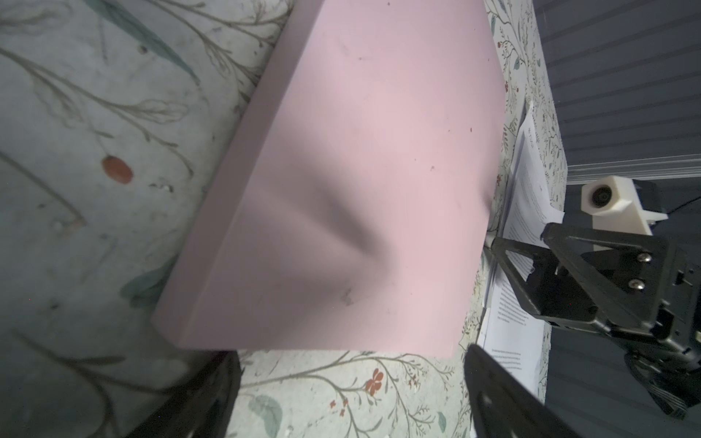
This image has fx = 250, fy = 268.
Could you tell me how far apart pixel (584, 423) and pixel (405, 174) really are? 764 mm
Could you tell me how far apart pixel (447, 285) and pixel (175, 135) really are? 189 mm
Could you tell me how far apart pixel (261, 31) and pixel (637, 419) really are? 857 mm
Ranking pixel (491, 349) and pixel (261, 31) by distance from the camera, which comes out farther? pixel (491, 349)
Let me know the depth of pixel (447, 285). 192 mm
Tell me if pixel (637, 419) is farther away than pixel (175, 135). yes
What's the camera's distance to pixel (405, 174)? 134 mm
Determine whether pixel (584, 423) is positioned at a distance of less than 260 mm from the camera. no
